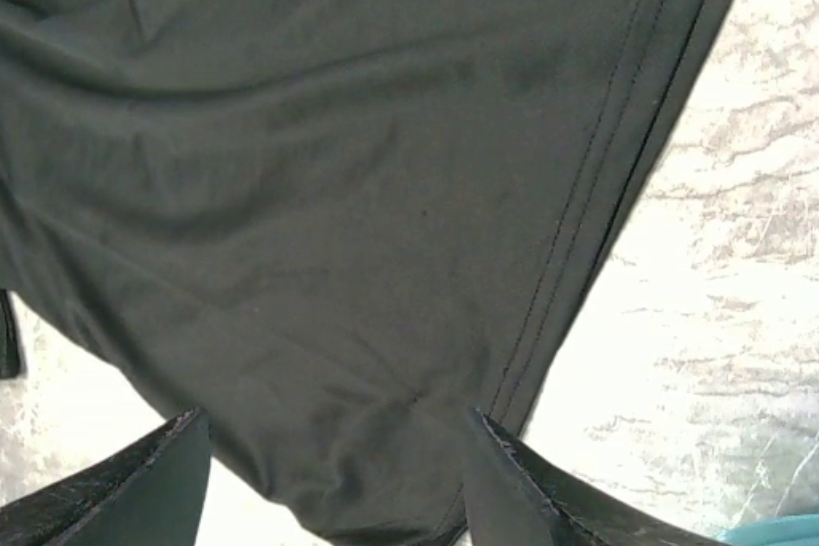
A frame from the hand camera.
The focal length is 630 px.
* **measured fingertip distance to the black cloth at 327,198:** 169 millimetres
